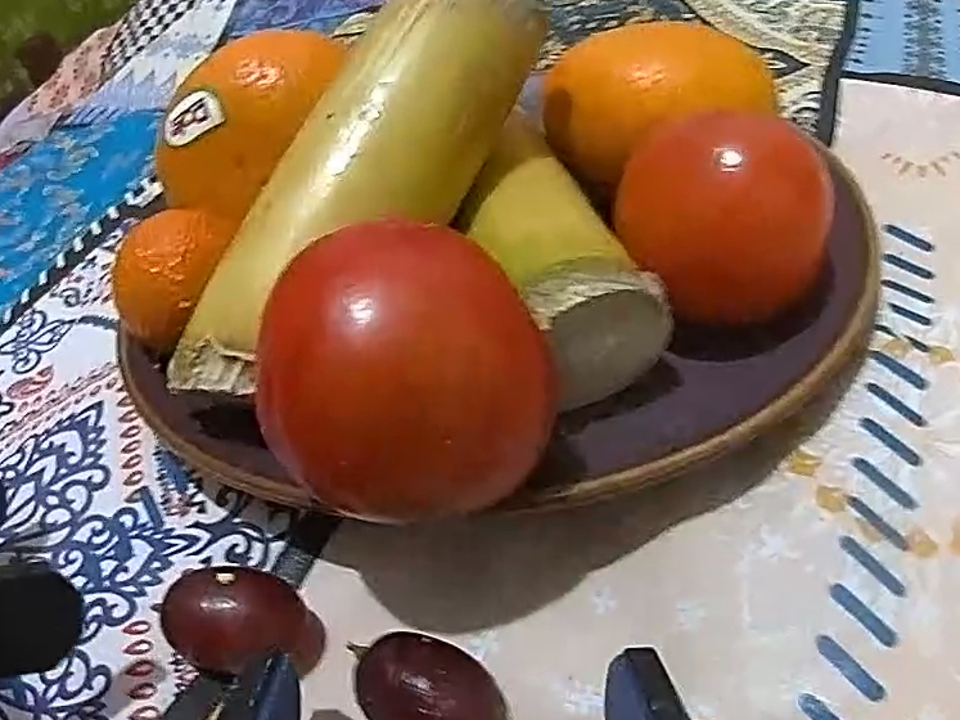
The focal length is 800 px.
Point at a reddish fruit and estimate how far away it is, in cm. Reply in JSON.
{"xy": [401, 360], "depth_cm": 10.4}
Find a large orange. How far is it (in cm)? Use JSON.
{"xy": [229, 121], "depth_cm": 17.0}
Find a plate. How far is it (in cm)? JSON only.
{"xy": [715, 388], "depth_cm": 14.7}
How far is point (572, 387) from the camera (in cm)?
15.0
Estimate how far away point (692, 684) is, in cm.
12.0
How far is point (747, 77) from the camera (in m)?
0.17
